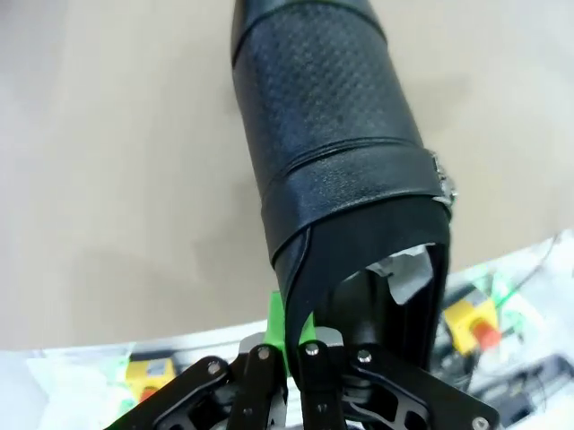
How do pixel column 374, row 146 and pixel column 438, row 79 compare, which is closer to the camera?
pixel column 374, row 146
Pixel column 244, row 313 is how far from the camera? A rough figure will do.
27 centimeters
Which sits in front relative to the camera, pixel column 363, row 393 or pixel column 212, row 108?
pixel column 363, row 393
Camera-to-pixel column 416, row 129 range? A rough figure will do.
12 centimeters
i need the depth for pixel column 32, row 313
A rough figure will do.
25 centimeters
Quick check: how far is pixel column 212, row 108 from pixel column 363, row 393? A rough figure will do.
19 centimeters
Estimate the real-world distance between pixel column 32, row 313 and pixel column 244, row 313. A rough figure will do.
22 centimeters
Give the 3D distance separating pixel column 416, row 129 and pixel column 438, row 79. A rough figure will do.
14 centimeters
